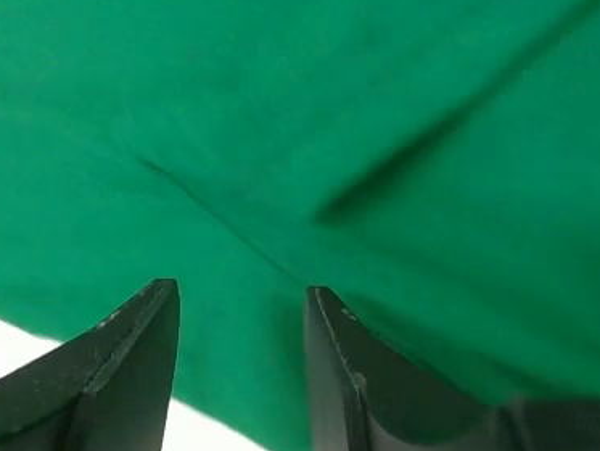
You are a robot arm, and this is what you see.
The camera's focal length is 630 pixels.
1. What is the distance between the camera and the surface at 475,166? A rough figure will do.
0.15 m
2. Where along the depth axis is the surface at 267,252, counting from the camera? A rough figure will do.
0.19 m
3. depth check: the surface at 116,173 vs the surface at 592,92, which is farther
The surface at 116,173
